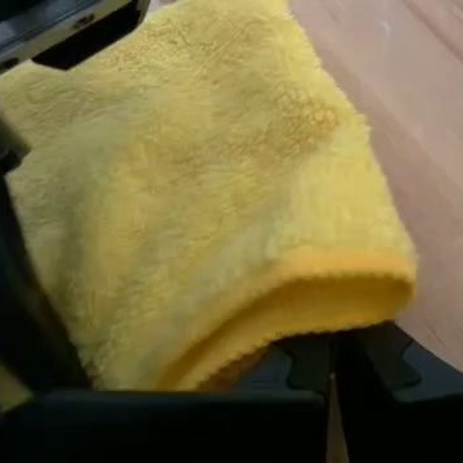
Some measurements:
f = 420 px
Where's the yellow cloth at 219,239 relative to you, gripper frame, all three ways?
[A] right: 29 mm, up: 18 mm, forward: 3 mm [B] left: 29 mm, up: 18 mm, forward: 3 mm
B
